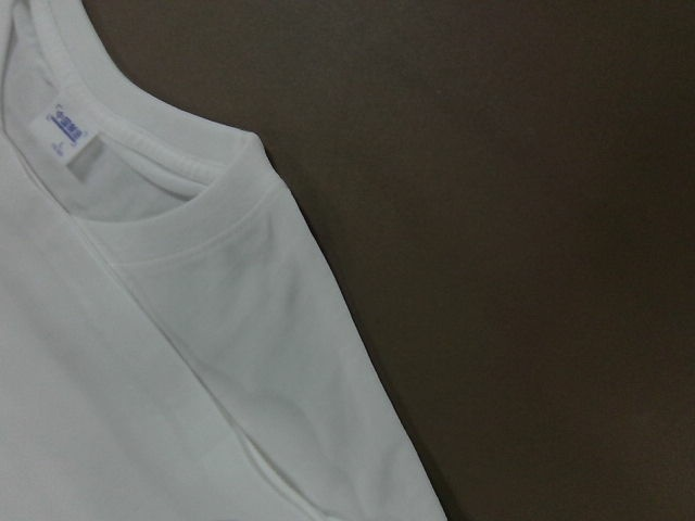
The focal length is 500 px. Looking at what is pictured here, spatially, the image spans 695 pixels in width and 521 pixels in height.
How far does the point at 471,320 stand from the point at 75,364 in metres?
0.191

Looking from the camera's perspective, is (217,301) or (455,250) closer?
(455,250)

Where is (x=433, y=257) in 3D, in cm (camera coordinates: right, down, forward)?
(3.5, 0.0, 20.7)

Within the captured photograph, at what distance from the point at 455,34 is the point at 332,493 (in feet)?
0.654

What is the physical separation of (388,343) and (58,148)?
7.35 inches

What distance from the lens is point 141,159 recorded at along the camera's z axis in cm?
23.6

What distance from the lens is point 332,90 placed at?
0.712 ft

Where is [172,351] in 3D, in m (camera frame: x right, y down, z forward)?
(-0.082, 0.043, 0.234)

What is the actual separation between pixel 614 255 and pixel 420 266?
73mm

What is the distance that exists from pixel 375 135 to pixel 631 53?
0.102 m

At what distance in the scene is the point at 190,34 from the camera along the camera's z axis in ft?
0.764

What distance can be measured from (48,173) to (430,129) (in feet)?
0.616

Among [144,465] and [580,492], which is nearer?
[580,492]

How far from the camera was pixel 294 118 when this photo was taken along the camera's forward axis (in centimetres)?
22.1

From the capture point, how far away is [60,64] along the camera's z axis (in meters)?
0.244

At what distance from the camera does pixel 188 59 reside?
9.18 inches

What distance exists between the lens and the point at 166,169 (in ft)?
0.766

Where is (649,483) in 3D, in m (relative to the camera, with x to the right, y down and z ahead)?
(0.113, 0.085, 0.188)

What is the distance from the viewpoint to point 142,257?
237mm

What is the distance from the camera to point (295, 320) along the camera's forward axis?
0.723ft
